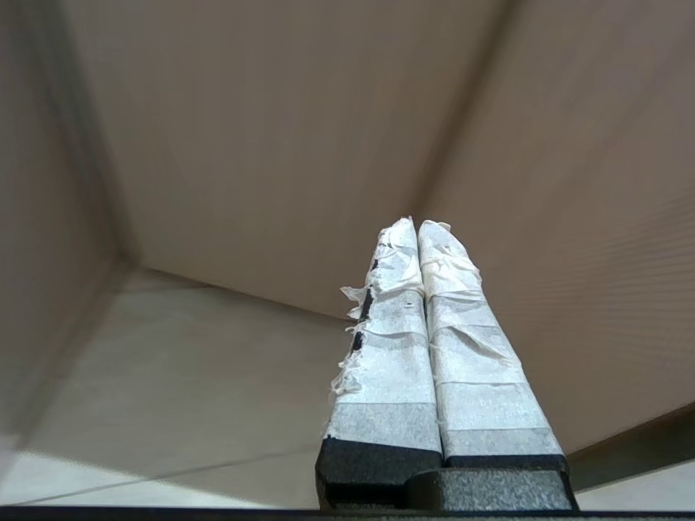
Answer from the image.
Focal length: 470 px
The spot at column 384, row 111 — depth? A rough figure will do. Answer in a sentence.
Seen from the camera, the spot at column 384, row 111 lies at a depth of 20 inches.

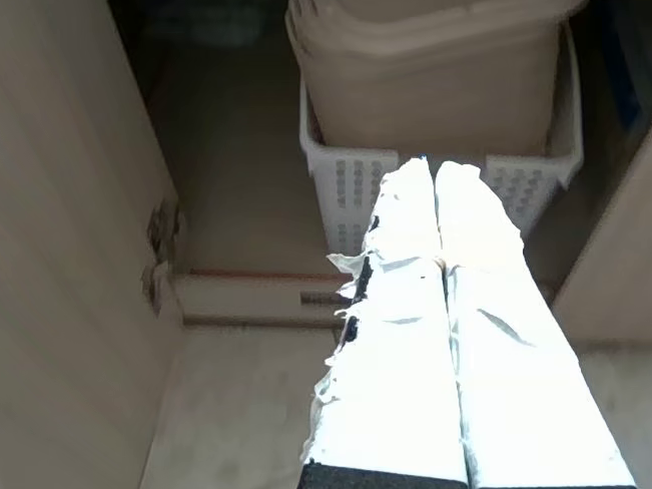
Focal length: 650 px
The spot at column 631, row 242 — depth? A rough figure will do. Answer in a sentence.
Seen from the camera, the spot at column 631, row 242 lies at a depth of 22 inches.

